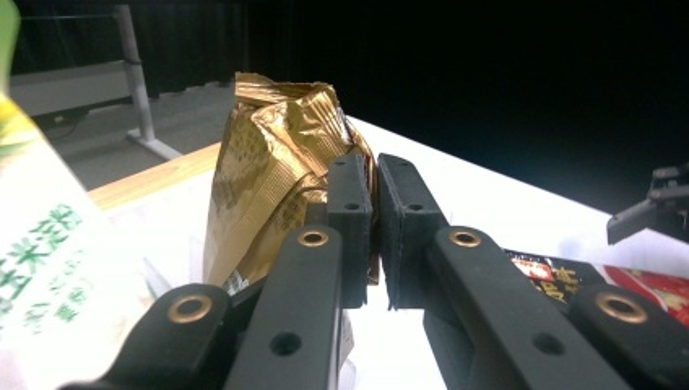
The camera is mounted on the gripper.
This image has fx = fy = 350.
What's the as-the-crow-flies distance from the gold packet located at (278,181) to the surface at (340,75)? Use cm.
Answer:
125.9 cm
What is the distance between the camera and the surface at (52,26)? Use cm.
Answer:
153.2 cm
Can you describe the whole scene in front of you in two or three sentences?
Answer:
A dark gripper with two jaws reaches over a white tabletop towards a shiny, crinkled gold packet. A pale package with green writing is close by on the left, and dark and red packaging lies on the right. The background is mostly dark, with a grey floor and a metal stand leg at the upper left.
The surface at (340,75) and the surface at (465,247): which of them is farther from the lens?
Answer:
The surface at (340,75)
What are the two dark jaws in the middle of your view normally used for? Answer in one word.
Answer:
Gripping
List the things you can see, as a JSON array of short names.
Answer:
["gripper jaws", "gold packet", "white package with green writing", "dark and red packaging", "white tabletop", "metal stand leg", "grey floor"]
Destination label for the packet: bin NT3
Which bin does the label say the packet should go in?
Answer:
Bin NT3
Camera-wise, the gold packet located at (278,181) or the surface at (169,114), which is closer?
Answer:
The gold packet located at (278,181)
